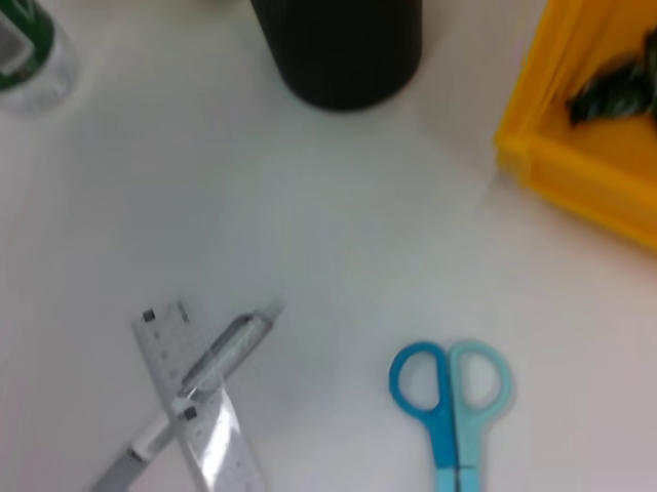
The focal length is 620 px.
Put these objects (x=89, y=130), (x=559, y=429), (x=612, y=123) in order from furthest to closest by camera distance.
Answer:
1. (x=89, y=130)
2. (x=612, y=123)
3. (x=559, y=429)

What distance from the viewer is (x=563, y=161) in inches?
9.52

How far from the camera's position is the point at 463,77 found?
325mm

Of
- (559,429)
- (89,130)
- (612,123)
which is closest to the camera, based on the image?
(559,429)

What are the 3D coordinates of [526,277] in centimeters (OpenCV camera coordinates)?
(8.9, 1.4, 29.0)

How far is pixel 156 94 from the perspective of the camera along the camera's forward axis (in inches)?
13.61

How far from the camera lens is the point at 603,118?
30.2 cm

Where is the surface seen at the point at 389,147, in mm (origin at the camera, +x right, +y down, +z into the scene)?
(28, -51, 318)

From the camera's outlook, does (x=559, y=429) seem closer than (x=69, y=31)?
Yes

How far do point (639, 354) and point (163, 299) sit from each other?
222 millimetres

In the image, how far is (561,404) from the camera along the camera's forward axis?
0.893 ft

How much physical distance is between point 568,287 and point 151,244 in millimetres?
204

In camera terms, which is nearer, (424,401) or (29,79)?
(424,401)

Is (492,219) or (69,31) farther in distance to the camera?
(69,31)

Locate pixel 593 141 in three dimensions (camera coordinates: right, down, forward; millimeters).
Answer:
(125, -51, 303)

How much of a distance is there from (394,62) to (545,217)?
4.11 inches

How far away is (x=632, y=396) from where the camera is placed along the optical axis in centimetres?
27.0

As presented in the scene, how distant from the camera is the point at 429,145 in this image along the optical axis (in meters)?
0.316

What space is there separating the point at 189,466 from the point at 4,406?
9.9 cm

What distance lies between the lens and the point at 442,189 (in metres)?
0.308

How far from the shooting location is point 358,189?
31.4cm

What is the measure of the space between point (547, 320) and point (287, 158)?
5.92 inches

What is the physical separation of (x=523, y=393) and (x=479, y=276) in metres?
0.055
